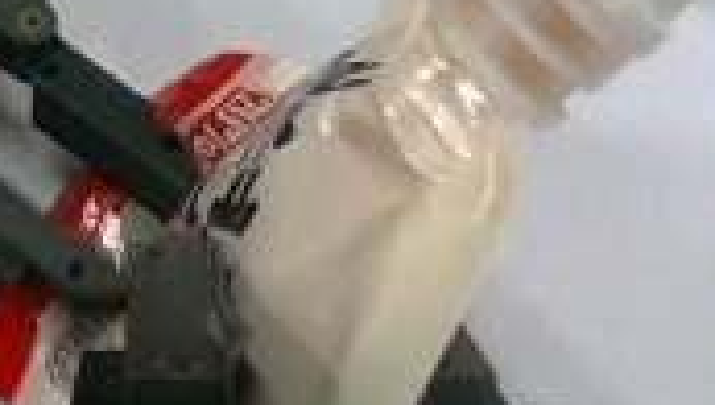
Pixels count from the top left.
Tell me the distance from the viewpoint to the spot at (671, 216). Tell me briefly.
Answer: 160 millimetres or so.
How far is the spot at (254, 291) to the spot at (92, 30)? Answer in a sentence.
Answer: I get 165 millimetres.
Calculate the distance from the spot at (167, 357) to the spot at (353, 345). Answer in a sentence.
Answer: I get 17 millimetres.
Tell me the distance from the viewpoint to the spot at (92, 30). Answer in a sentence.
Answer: The spot at (92, 30) sits about 236 millimetres away.
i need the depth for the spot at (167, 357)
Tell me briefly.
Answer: Close to 79 millimetres.
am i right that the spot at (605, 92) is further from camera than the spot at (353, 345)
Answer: yes
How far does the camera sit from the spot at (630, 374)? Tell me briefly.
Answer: Roughly 148 millimetres.
